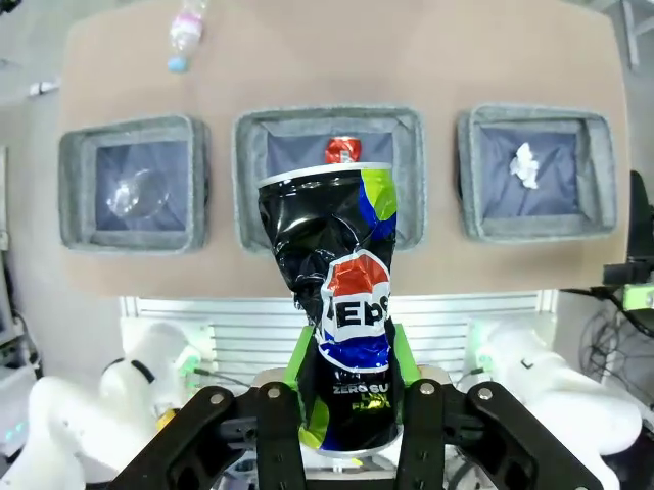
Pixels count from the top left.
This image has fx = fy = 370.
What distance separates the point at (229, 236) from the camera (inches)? 24.6 inches
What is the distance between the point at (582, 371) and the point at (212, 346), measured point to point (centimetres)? 185.9 centimetres
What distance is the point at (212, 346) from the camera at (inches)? 31.7 inches
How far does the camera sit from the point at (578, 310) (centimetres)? 154.6 centimetres
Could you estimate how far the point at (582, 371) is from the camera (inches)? 62.9 inches
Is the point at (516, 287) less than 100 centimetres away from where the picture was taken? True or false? true
